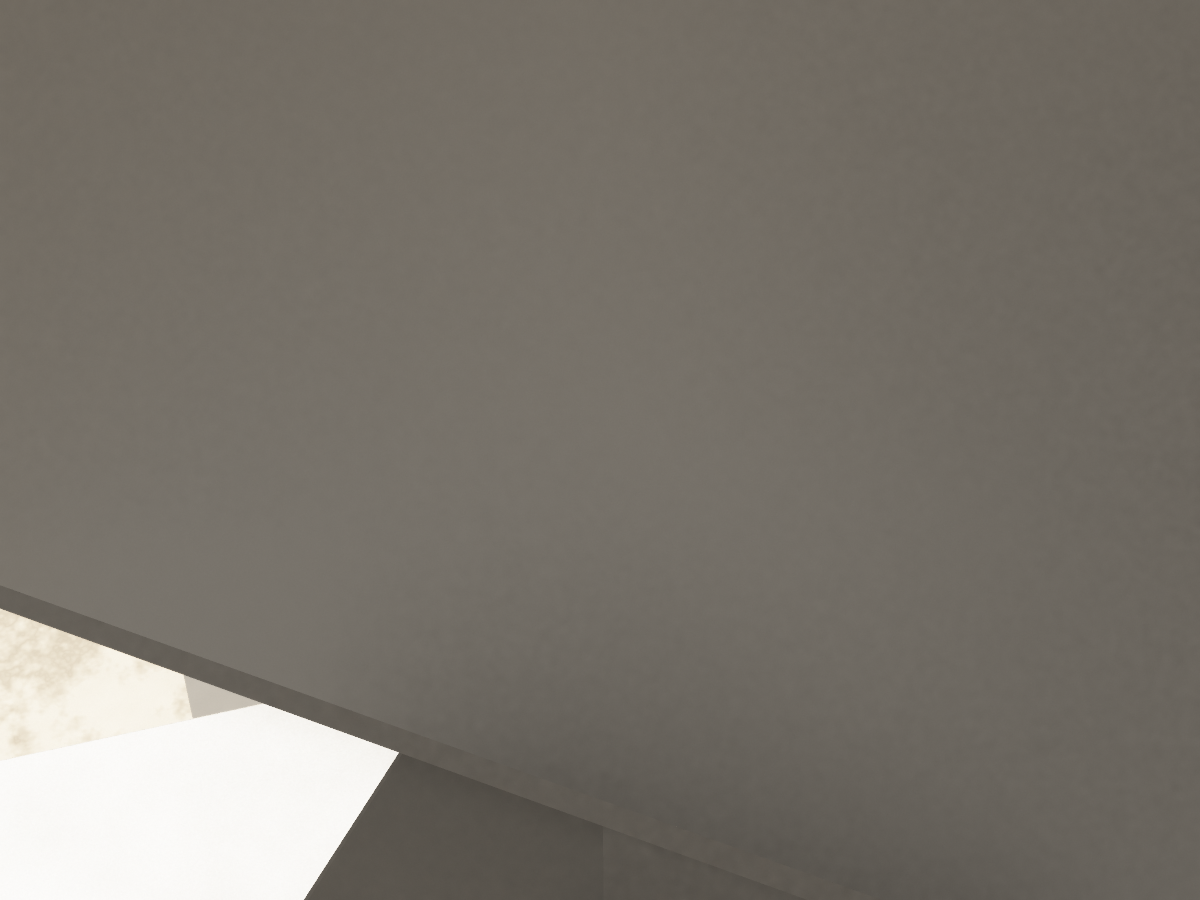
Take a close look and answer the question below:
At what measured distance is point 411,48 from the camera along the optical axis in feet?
1.27

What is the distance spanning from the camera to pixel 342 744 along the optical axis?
64.2cm

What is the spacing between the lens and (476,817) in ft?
2.00

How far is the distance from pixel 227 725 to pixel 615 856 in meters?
0.15

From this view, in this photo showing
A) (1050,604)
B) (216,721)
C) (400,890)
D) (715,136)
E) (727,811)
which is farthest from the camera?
(216,721)

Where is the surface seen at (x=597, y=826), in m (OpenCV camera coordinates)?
(-0.001, 0.107, 0.608)

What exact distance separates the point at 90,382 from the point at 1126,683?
240 millimetres

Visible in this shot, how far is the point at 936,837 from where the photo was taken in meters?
0.47

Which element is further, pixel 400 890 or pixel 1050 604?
pixel 400 890

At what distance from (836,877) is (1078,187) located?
0.21m

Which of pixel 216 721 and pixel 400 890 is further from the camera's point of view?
pixel 216 721

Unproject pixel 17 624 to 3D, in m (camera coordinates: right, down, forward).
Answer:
(-0.504, 0.151, 1.855)

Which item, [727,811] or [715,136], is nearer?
[715,136]

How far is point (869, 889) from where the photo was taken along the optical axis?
1.623 ft

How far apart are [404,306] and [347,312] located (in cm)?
1.5

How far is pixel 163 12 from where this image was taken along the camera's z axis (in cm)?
40.8

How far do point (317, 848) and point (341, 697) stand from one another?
97mm

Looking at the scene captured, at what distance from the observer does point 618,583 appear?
1.513ft

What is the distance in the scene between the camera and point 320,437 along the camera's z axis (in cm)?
47.1

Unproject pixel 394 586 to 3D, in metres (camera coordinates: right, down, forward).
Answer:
(-0.047, 0.032, 0.495)

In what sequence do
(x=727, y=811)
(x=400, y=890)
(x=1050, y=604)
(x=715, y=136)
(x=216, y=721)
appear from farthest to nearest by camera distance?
(x=216, y=721) > (x=400, y=890) > (x=727, y=811) > (x=1050, y=604) > (x=715, y=136)

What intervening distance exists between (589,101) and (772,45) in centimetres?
3.9

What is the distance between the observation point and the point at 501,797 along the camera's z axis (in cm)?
61.5
